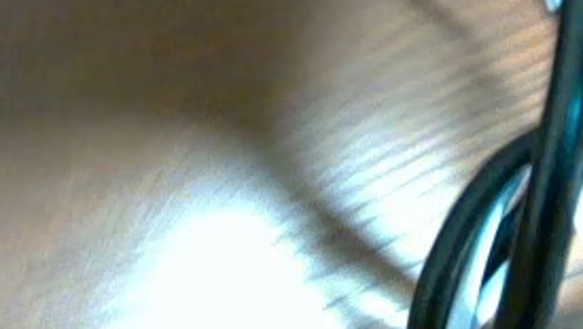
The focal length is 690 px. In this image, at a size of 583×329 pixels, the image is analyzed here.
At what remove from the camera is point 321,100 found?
0.462 feet

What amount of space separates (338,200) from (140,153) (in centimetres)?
4.0

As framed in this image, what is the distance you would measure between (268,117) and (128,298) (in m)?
0.04

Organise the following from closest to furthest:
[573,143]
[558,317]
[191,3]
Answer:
1. [573,143]
2. [191,3]
3. [558,317]

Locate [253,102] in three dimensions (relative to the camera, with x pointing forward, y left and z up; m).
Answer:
(0.140, 0.007, 0.012)

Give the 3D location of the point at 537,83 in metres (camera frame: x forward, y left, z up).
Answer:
(0.146, -0.054, 0.018)

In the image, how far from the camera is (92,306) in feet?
0.48

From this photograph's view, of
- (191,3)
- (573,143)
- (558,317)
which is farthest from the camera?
(558,317)

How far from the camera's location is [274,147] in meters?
0.14

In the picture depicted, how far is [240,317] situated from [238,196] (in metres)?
0.03

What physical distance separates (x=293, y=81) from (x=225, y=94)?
13mm

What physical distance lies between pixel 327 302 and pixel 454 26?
65 millimetres

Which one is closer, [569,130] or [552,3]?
[569,130]

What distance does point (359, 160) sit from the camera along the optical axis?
145 millimetres

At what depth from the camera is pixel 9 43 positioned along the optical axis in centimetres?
13.2

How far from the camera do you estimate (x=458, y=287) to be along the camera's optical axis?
3.47 inches

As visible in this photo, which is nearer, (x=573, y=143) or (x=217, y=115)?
(x=573, y=143)

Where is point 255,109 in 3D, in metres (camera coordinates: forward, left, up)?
(0.140, 0.006, 0.011)

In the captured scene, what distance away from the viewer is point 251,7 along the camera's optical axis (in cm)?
13.5

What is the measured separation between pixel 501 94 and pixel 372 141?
3.0 cm

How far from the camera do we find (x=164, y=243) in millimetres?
144

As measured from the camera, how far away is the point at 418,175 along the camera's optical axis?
0.15 metres
